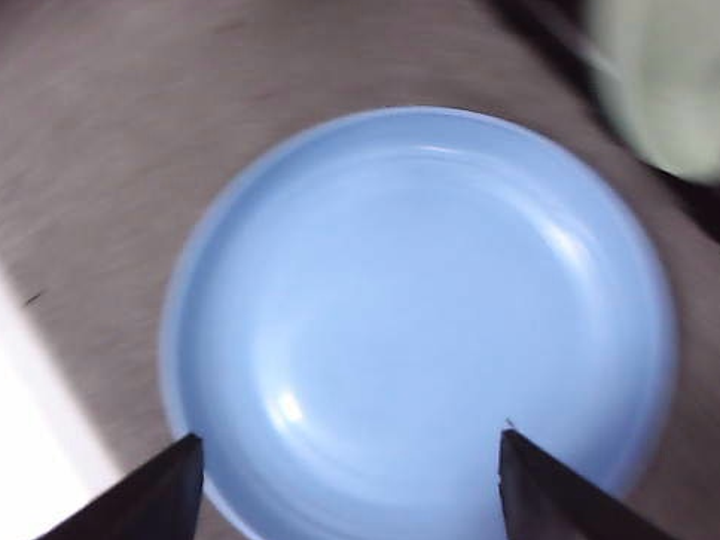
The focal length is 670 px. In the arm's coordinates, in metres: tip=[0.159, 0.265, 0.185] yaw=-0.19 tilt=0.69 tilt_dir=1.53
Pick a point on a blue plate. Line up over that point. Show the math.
Blue plate: at (418, 280)
Spot straight below the gripper: (394, 486)
Offset right in the picture ≈ 0.012 m
Offset up in the picture ≈ 0.087 m
Picture right, in the arm's axes = (cos(yaw), sin(yaw)) = (cos(-0.19), sin(-0.19)) = (0.982, -0.189)
Picture up, in the arm's axes = (-sin(yaw), cos(yaw)) = (0.189, 0.982)
Move = offset right × picture right + offset up × picture up = 0.012 × (0.982, -0.189) + 0.087 × (0.189, 0.982) = (0.028, 0.083) m
Target = tip + move = (0.159, 0.265) + (0.028, 0.083) = (0.187, 0.348) m
Length of the move = √(0.028² + 0.083²) = 0.088 m
Lined up already (within 0.02 m)? 0.088 ≥ 0.02, so no
